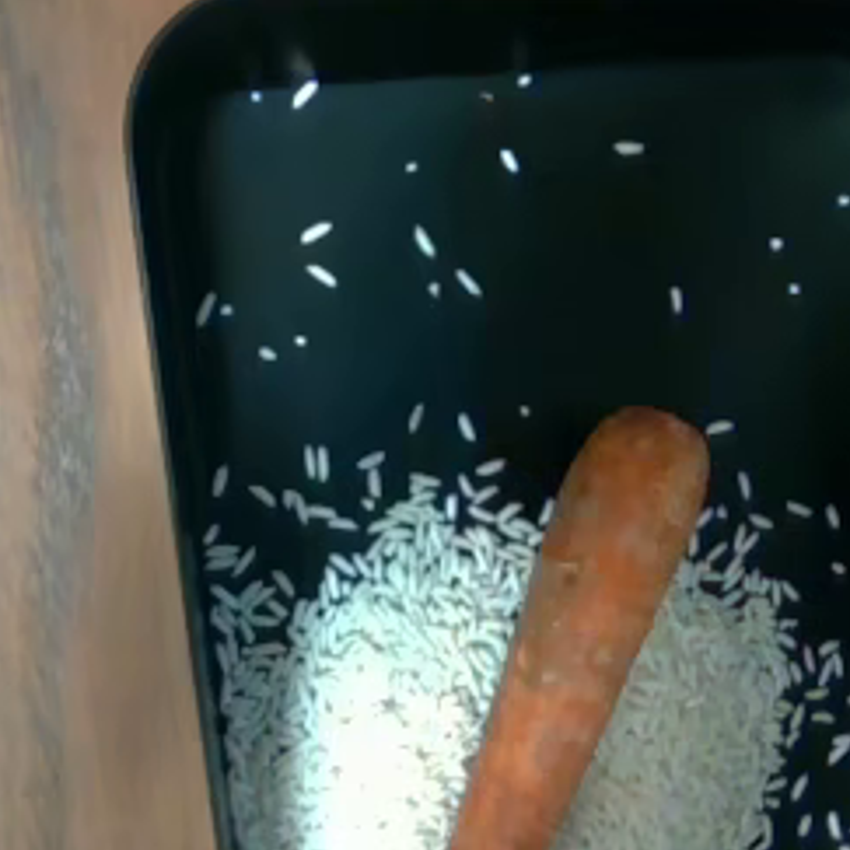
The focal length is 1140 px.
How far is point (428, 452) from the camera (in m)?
0.239
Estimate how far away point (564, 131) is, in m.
0.241
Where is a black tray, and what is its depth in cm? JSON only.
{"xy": [834, 92], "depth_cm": 25.6}
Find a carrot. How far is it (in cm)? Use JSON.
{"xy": [634, 491], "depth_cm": 22.2}
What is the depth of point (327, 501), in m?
0.234
